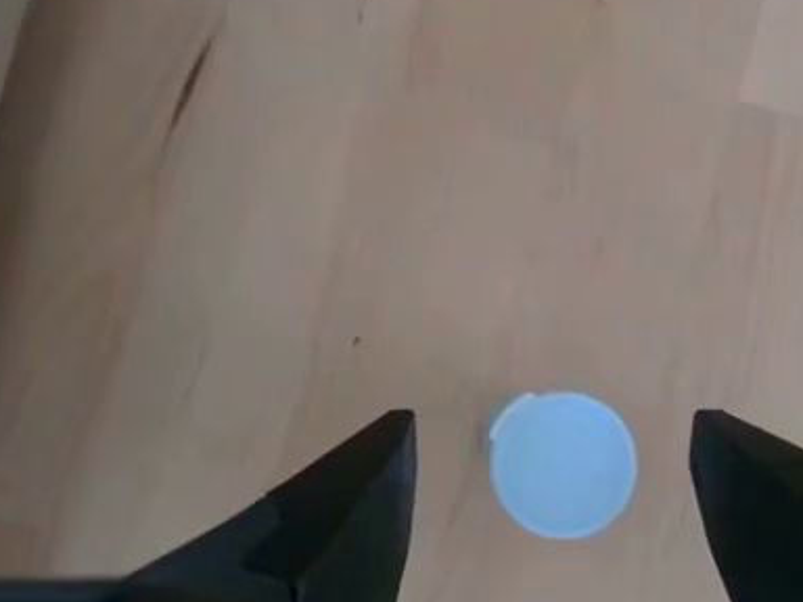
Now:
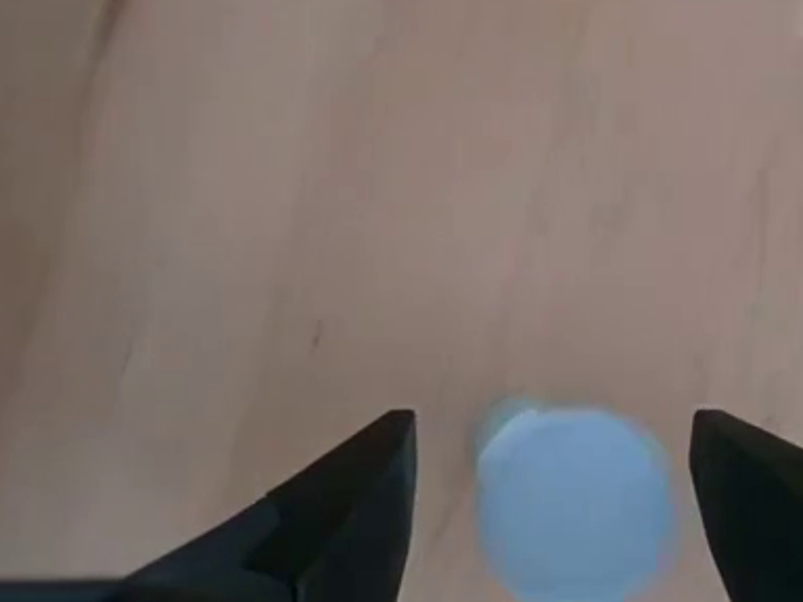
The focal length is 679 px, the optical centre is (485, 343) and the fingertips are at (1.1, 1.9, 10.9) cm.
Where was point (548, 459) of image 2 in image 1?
[543, 428]
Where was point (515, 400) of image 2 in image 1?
[517, 391]
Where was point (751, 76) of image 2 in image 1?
[703, 126]
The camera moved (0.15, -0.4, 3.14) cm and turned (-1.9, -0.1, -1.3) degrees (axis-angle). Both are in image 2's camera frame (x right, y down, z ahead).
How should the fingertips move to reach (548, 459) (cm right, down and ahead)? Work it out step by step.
In image 1: (543, 428)
Lens distortion: small
Without the rotation = (543, 428) rotated by (1.9, 0.1, 1.3) degrees = (542, 407)
Shift in y = 407 - 459 = -52 px
Pixels from centre = 407 - 343 = 64 px
Depth = (focal length × move down - pixels from centre × move ahead) / shift = (679 × (-0.4) - 64 × 3.14) / (-52) = (-271.6 - 200.96) / (-52) = -472.56 / (-52) = 9.1 cm
Right of the camera = (x - centre x) × depth / focal length = (548 - 485) × 9.1 / 679 = 0.8 cm
Down from the camera = (y - centre y) × depth / focal length = (459 - 343) × 9.1 / 679 = 1.6 cm
Offset = (right, down, depth) - fingertips = (0.8, 1.6, 9.1) - (1.1, 1.9, 10.9) = (-0.3, -0.3, -1.8) cm
Would the fingertips close on that exact spot? yes
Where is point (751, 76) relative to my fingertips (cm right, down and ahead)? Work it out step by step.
In image 1: (703, 126)
Lens distortion: small
Without the rotation = (703, 126) rotated by (1.9, 0.1, 1.3) degrees = (712, 106)
Shift in x = 712 - 751 = -39 px
Pixels from centre = 712 - 485 = 227 px
Depth = (focal length × move right - pixels from centre × move ahead) / shift = (679 × 0.15 - 227 × 3.14) / (-39) = (101.85 - 712.78) / (-39) = -610.93 / (-39) = 15.7 cm
Right of the camera = (x - centre x) × depth / focal length = (751 - 485) × 15.7 / 679 = 6.2 cm
Down from the camera = (y - centre y) × depth / focal length = (76 - 343) × 15.7 / 679 = -6.2 cm
Offset = (right, down, depth) - fingertips = (6.2, -6.2, 15.7) - (1.1, 1.9, 10.9) = (5.1, -8.1, 4.8) cm
Would the fingertips close on that exact spot? no
